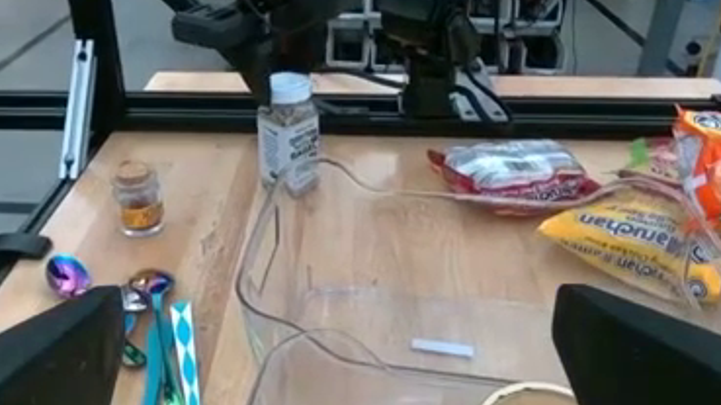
The small amber jar near (137, 198) on the left side of the tool? (yes/no)
Yes.

Robot, how far forward along the tool axis is the small amber jar near (137, 198) from your fingertips? Measure in inches.
About 16 in, forward only.

